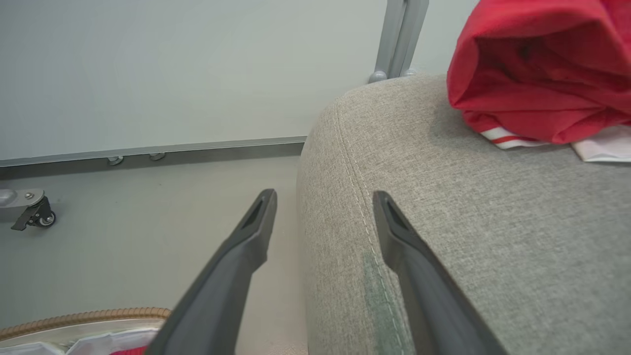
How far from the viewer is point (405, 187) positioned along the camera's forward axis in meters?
0.154

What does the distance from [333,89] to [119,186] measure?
56.8 cm

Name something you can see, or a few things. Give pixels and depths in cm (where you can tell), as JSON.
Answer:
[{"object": "caster wheel", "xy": [34, 214]}, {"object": "seat", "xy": [468, 221], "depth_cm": 12.8}]

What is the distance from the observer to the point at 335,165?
201 mm

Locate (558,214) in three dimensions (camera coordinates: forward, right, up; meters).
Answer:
(0.122, 0.128, -0.020)

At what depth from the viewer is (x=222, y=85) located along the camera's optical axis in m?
0.487

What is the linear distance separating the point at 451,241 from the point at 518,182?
5.9 cm

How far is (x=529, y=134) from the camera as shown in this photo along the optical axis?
0.148 metres

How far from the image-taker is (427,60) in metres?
0.510

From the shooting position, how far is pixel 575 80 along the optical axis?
126 millimetres

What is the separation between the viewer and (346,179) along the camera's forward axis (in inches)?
7.21

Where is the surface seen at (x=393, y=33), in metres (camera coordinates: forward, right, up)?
(0.467, 0.155, 0.282)

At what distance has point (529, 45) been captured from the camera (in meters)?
0.137

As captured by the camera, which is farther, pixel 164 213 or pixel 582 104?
pixel 164 213

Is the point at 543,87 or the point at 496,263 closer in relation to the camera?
the point at 496,263

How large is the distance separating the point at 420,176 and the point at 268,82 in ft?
1.406

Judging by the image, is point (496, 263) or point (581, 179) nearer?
point (496, 263)

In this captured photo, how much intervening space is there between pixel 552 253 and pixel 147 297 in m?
0.538
